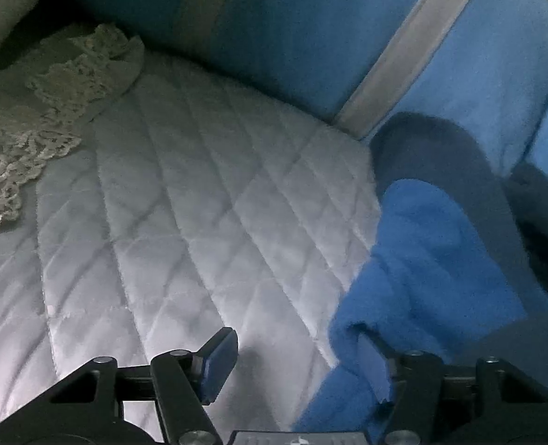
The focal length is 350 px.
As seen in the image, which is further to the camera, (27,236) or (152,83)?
(152,83)

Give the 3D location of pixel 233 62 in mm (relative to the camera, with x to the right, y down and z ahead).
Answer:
(-45, -169, 338)

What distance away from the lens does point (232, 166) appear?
26.5 centimetres

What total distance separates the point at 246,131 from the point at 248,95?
65 mm

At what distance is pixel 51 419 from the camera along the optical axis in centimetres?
5.6

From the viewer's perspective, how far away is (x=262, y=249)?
0.719 feet

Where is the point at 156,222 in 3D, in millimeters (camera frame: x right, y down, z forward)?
(-71, -1, 203)

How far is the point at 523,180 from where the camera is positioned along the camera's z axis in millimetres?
288

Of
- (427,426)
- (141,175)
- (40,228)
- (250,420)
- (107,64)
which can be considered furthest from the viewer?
(107,64)

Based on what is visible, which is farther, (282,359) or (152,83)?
(152,83)

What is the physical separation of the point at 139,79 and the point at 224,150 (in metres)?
0.126

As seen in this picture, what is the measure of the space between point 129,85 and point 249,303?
0.232 meters

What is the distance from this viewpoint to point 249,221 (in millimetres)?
232

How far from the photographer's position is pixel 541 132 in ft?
1.054

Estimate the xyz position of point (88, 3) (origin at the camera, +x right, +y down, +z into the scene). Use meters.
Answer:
(-0.210, -0.250, 0.288)

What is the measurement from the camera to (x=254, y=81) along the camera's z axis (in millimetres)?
350

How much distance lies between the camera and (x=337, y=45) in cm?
30.0

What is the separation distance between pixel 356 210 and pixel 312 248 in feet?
0.232

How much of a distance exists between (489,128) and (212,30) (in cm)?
30.3

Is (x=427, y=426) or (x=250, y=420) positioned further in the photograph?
(x=250, y=420)

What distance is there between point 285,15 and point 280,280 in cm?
24.9

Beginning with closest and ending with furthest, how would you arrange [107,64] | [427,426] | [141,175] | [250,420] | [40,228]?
[427,426] < [250,420] < [40,228] < [141,175] < [107,64]

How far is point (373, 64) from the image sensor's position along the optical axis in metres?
0.303
